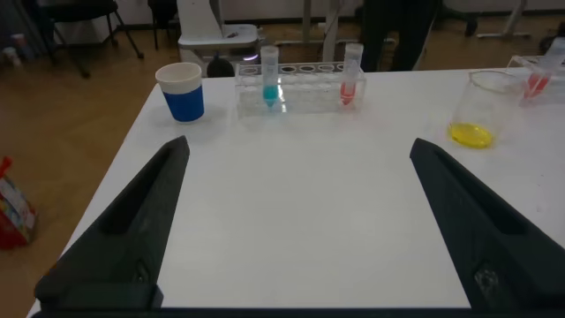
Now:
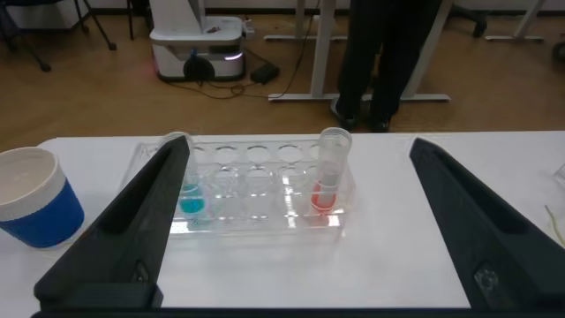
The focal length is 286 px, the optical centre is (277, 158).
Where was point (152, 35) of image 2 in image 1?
[180, 41]
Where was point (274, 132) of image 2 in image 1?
hidden
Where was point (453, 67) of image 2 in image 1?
[447, 61]
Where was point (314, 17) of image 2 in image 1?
[319, 24]
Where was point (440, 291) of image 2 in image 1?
[418, 135]
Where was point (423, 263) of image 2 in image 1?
[408, 125]
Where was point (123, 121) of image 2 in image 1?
hidden
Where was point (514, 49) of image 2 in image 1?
[503, 45]
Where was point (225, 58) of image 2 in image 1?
[243, 59]
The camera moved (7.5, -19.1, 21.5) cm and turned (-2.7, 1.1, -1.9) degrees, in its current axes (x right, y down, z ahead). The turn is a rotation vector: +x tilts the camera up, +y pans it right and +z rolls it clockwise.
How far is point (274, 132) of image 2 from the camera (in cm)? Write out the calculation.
In image 1: hidden, so can't triangulate
Depth: about 157.5 cm
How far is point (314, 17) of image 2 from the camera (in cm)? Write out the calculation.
In image 1: (319, 24)
Lens distortion: small
Without the rotation = (319, 24) rotated by (2.7, -1.1, 1.9) degrees = (319, 9)
Parallax in y = 9 - 17 = -8 px, too small to triangulate
Depth: about 294.8 cm
